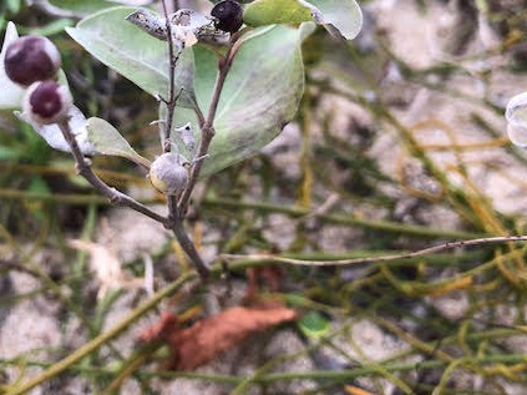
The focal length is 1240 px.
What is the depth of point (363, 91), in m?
0.218
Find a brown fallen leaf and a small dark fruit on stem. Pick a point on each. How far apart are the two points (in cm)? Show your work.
Brown fallen leaf: pixel (212, 333), depth ≈ 18.6 cm
Small dark fruit on stem: pixel (31, 60), depth ≈ 13.5 cm
Difference in the image plane ≈ 4.4 cm
Depth difference = 18.6 - 13.5 = 5.1 cm
Total distance = √(difference in the image plane² + depth difference²) = √(4.4² + 5.1²) = 6.7 cm
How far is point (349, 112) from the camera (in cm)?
22.9
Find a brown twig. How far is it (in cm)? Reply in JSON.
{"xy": [104, 186], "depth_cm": 14.7}
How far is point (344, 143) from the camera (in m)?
0.219
